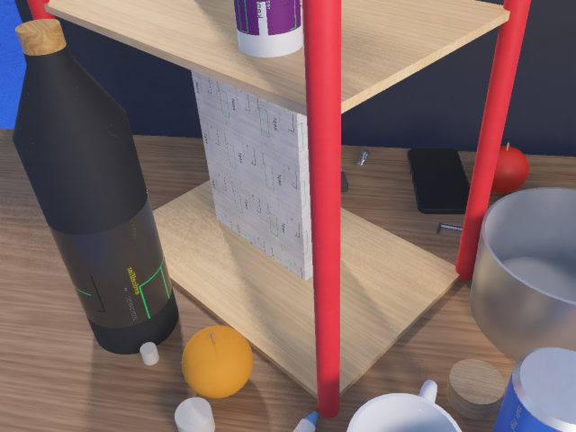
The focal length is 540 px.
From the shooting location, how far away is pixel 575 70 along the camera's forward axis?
0.897 meters

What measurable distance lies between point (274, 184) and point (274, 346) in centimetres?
16.1

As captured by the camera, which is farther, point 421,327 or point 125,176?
point 421,327

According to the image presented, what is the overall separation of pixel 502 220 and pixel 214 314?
31.8 centimetres

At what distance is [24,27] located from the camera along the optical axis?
0.381 metres

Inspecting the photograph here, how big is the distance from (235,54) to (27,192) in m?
0.532

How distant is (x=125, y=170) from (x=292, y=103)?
0.594ft

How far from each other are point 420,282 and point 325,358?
204mm

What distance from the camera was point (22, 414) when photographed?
1.611 feet

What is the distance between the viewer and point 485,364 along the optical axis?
0.478 meters

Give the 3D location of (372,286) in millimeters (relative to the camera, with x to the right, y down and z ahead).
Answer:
(91, 76, 583)

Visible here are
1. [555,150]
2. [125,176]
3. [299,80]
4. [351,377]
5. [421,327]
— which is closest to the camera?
[299,80]

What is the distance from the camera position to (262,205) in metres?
0.588

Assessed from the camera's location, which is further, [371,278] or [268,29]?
[371,278]

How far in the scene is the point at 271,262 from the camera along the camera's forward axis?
2.044 ft

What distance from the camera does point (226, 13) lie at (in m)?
0.452

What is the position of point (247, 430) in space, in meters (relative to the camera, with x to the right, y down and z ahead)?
(-0.034, 0.185, 0.466)

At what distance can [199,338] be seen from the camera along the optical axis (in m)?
0.475

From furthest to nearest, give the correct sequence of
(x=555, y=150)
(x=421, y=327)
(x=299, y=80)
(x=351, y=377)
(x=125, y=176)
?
(x=555, y=150) > (x=421, y=327) > (x=351, y=377) > (x=125, y=176) > (x=299, y=80)

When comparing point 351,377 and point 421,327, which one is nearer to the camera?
point 351,377

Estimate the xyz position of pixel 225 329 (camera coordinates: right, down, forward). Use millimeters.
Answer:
(-56, 102, 484)

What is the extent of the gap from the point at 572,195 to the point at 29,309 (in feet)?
1.943

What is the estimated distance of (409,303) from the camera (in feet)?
1.840
